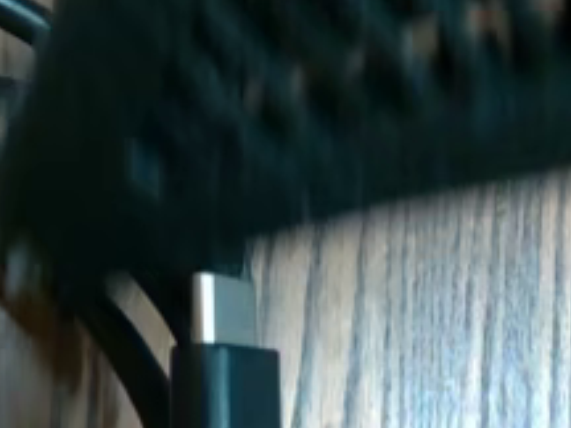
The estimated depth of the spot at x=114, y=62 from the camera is 0.075m.
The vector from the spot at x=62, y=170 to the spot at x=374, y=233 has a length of 0.091m.
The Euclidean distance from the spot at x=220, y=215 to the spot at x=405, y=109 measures 0.020m.
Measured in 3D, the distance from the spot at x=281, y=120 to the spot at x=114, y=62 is 0.015m.
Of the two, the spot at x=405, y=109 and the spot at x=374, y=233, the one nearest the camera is the spot at x=405, y=109.
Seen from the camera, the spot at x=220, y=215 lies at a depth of 0.081m.
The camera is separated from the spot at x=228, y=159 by 0.077m.
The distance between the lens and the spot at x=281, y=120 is 0.075m.
